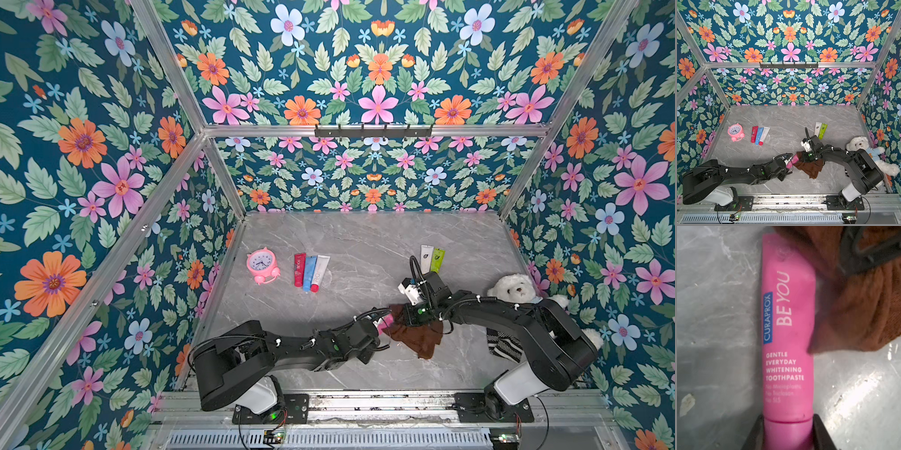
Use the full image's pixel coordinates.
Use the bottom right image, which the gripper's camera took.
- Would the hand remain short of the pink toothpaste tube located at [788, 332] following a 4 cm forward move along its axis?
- No.
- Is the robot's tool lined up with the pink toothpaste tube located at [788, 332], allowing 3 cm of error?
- No.
